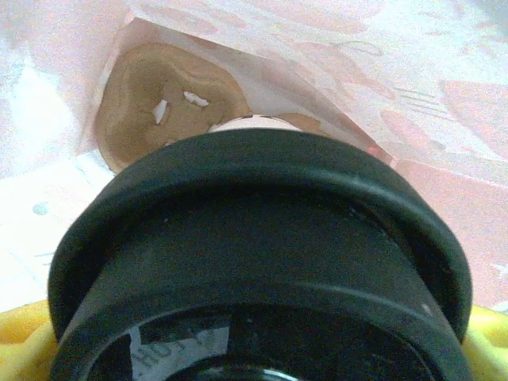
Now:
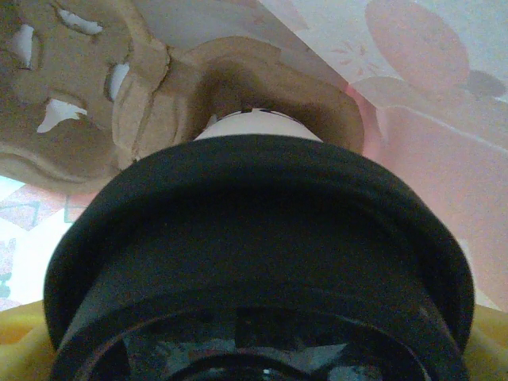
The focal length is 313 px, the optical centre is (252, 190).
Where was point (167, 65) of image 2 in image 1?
hidden
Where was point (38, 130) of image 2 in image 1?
hidden
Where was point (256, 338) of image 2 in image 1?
moved
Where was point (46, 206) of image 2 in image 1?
hidden
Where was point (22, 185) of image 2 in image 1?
hidden
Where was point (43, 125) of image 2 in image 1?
hidden
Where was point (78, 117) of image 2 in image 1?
hidden
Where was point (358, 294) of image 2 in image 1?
on the gripper
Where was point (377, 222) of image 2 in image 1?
on the gripper
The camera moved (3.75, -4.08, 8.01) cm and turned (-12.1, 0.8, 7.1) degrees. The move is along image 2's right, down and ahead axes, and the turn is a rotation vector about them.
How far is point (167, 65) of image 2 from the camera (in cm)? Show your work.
In image 1: hidden, so can't triangulate
Depth by eye ≈ 16.3 cm
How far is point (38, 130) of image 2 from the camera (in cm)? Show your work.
In image 1: hidden, so can't triangulate
Depth by eye ≈ 18.5 cm
